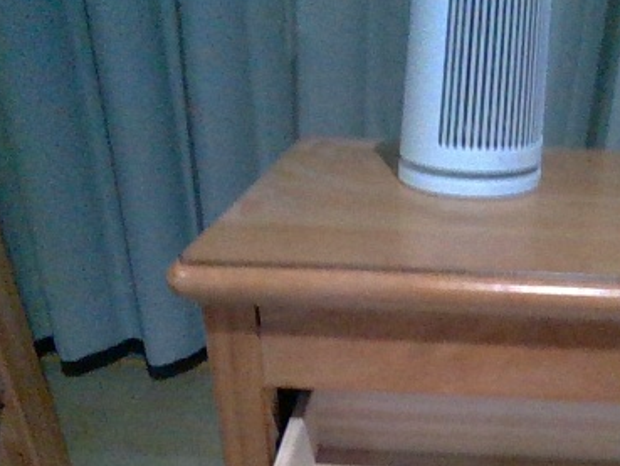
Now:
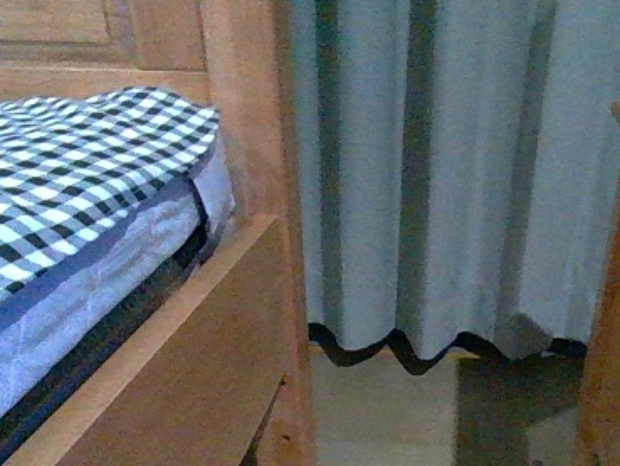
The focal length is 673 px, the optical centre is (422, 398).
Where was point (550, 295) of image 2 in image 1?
hidden
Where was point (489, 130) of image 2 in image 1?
hidden
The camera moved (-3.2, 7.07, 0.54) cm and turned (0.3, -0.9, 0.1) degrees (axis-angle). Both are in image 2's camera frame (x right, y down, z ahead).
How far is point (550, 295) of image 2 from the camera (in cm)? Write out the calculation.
Same point in image 1: hidden, so can't triangulate
Depth ≈ 108.6 cm
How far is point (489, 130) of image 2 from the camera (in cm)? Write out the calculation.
Same point in image 1: hidden, so can't triangulate
Depth ≈ 96.7 cm
